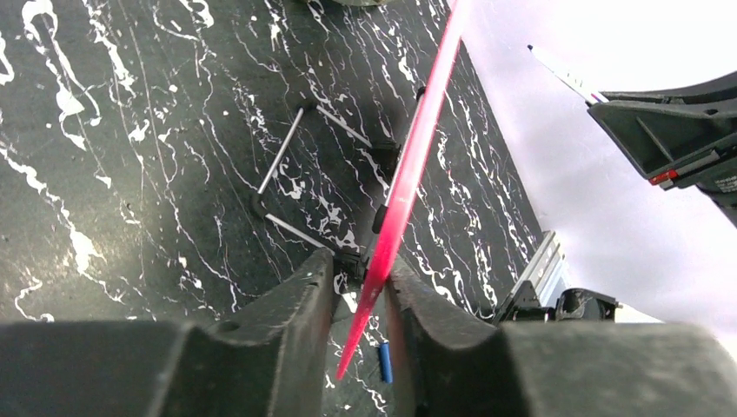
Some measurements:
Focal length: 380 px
side offset from the jaws to the marker at (592, 95) - right: 7.8 inches
the marker at (592, 95) forward offset from the jaw tips along the tool axis - 7.8 inches
